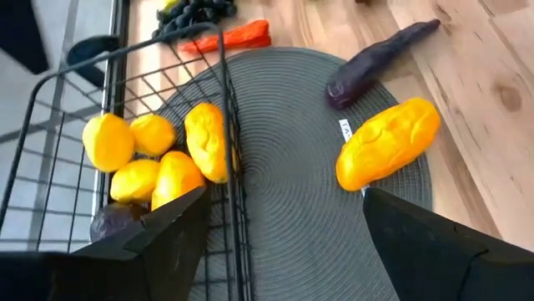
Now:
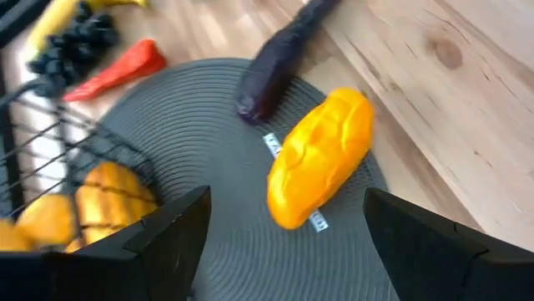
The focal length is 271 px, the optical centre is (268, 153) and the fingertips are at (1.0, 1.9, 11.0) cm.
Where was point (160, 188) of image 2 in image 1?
[242, 137]
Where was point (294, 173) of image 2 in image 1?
[367, 147]
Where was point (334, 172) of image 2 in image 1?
[399, 155]
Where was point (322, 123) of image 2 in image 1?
[399, 117]
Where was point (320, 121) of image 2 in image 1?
[398, 115]
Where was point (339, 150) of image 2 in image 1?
[407, 139]
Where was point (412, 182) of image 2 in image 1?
[453, 186]
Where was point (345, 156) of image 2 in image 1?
[410, 145]
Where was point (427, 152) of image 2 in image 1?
[471, 167]
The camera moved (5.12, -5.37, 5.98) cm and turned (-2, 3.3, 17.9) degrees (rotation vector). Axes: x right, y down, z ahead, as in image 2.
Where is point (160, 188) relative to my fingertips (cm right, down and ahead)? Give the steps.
In image 1: (242, 137)
Lens distortion: small
Without the rotation = (242, 137) rotated by (2, -3.3, -17.9) degrees = (221, 139)
Disparity in x = 221 - 160 = 61 px
Pixels from centre = 221 - 268 = -47 px
Depth = (focal length * move right - pixels from centre * move ahead) / disparity = (271 * 5.12 - (-47) * 5.98) / 61 = (1387.52 - (-281.06)) / 61 = 1668.58 / 61 = 27.4 cm
Right of the camera = (x - centre x) * depth / focal length = (160 - 268) * 27.4 / 271 = -10.9 cm
Down from the camera = (y - centre y) * depth / focal length = (188 - 153) * 27.4 / 271 = 3.5 cm
From the fingertips = (right, down, depth) - fingertips = (-10.9, 3.5, 27.4) - (1.0, 1.9, 11.0) = (-11.9, 1.6, 16.4) cm
Between the fingers? no
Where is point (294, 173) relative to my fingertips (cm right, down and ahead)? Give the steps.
In image 1: (367, 147)
Lens distortion: small
Without the rotation = (367, 147) rotated by (2, -3.3, -17.9) degrees = (342, 111)
Disparity in y = 111 - 173 = -62 px
Pixels from centre = 111 - 153 = -42 px
Depth = (focal length * move down - pixels from centre * move ahead) / disparity = (271 * (-5.37) - (-42) * 5.98) / (-62) = (-1455.27 - (-251.16)) / (-62) = -1204.11 / (-62) = 19.4 cm
Right of the camera = (x - centre x) * depth / focal length = (294 - 268) * 19.4 / 271 = 1.9 cm
Down from the camera = (y - centre y) * depth / focal length = (173 - 153) * 19.4 / 271 = 1.4 cm
From the fingertips = (right, down, depth) - fingertips = (1.9, 1.4, 19.4) - (1.0, 1.9, 11.0) = (0.9, -0.5, 8.4) cm
Between the fingers? no
